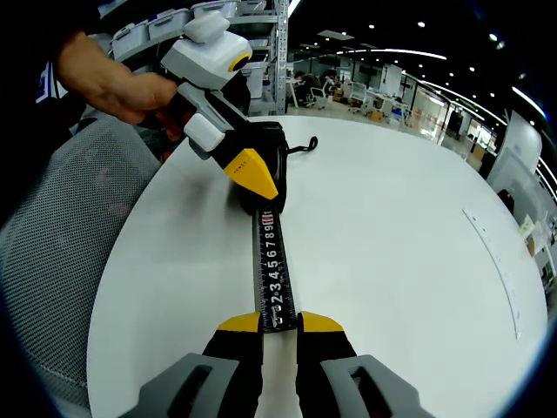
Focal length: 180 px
> how wide the tape measure seen at (273,298) is?
Approximately 2.4 cm
> From this vantage point, how far off is the tape measure seen at (273,298)?
Approximately 11.5 cm
